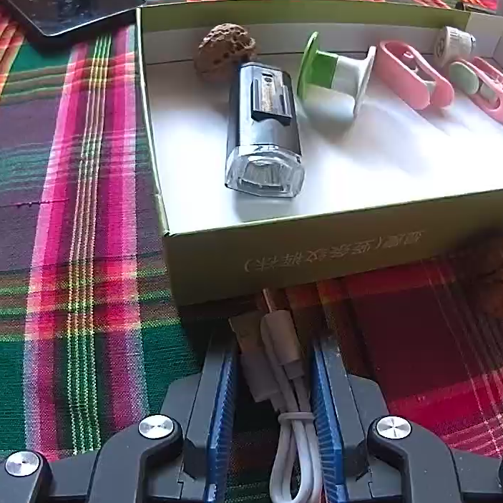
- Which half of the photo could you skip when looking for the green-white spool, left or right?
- left
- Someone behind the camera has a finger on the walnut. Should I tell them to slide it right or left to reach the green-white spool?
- right
